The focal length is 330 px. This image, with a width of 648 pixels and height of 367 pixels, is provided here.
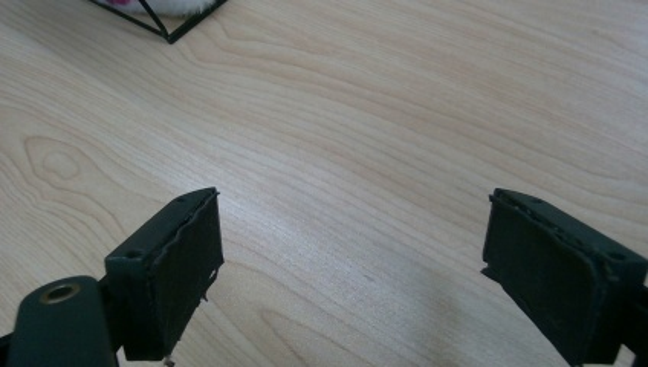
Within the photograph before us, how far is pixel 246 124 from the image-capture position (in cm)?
17.4

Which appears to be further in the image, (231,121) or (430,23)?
(430,23)

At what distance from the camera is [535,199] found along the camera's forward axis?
0.084m

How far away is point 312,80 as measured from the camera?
0.187 metres

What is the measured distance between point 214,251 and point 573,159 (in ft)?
0.527

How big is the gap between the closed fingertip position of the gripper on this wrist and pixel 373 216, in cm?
3.6

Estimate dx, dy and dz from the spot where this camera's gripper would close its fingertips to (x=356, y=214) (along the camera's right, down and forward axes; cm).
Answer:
(0.6, 0.7, 3.4)

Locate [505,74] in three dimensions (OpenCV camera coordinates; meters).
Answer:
(0.099, -0.059, 0.180)

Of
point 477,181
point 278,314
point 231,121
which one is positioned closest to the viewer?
point 278,314

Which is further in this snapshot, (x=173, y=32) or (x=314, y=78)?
(x=173, y=32)

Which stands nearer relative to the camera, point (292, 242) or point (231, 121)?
point (292, 242)

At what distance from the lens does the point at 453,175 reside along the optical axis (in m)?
0.152

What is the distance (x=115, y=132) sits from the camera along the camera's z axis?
17.8 cm

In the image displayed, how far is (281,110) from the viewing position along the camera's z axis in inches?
6.98

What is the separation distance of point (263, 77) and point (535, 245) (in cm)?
16.0

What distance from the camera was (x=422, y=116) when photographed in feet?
0.556

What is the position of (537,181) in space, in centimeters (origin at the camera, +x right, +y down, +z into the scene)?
(9.6, -0.1, 14.8)

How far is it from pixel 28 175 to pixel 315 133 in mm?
148

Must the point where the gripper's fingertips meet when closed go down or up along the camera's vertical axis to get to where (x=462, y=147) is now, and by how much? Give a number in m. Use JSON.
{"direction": "up", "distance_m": 0.024}

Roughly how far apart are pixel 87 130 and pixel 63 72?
0.057m

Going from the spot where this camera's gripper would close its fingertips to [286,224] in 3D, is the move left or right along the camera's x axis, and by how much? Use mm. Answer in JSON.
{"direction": "left", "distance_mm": 25}

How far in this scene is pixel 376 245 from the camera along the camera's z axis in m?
0.139

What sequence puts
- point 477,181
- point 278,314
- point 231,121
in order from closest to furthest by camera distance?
point 278,314 < point 477,181 < point 231,121

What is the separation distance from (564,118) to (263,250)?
159 mm

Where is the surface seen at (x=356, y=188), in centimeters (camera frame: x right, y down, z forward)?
(1.5, 0.3, 15.2)

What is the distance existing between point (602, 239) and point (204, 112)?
0.174m

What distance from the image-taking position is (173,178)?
0.530 ft
